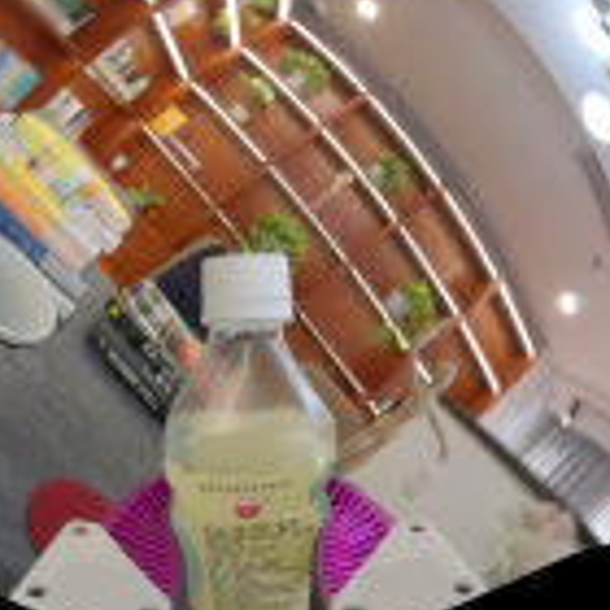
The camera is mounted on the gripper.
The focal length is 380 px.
Point (67, 586) has a depth from the camera of five centimetres.
The scene depth at point (446, 76) is one hundred eighty-eight centimetres.
The depth of point (507, 302) is two hundred seventy centimetres.
